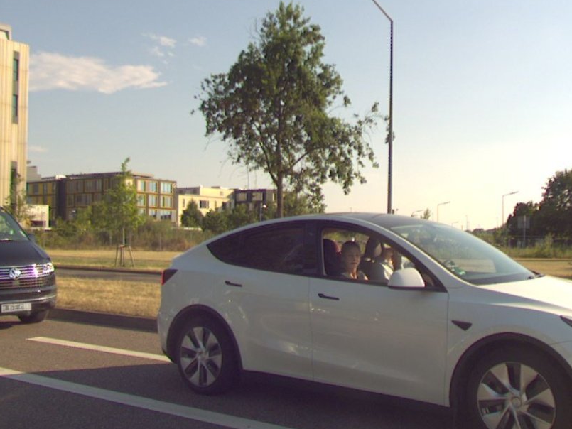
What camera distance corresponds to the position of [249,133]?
3137 centimetres

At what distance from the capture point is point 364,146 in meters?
29.1

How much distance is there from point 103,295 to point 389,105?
14.7m

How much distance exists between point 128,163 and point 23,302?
25.6m

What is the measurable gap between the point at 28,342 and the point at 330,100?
21.6m

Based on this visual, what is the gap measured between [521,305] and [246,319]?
235 cm

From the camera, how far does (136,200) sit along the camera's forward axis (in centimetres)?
3539

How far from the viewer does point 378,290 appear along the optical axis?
17.4 feet

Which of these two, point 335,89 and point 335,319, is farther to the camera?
point 335,89

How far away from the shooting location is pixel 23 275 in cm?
1039

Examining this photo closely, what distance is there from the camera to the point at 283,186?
30.0 meters

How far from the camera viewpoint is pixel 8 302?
1010 centimetres

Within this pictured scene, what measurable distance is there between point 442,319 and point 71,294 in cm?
1155

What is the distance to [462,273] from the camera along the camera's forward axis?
4.99m

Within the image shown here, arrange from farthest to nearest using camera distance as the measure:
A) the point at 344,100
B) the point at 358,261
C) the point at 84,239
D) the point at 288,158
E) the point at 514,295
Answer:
the point at 84,239 → the point at 288,158 → the point at 344,100 → the point at 358,261 → the point at 514,295

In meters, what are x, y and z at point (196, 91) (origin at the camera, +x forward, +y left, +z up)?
(28.01, 3.52, 4.71)

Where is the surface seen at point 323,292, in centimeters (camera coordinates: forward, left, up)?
(557, -30, -60)

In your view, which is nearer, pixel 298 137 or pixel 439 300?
pixel 439 300

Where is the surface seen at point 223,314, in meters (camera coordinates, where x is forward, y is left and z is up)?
(6.09, 0.53, -0.83)

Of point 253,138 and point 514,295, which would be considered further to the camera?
point 253,138

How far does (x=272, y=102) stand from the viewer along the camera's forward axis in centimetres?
2662

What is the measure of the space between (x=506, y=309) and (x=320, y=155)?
2278cm

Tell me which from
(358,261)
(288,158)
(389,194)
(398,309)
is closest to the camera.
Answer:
(398,309)
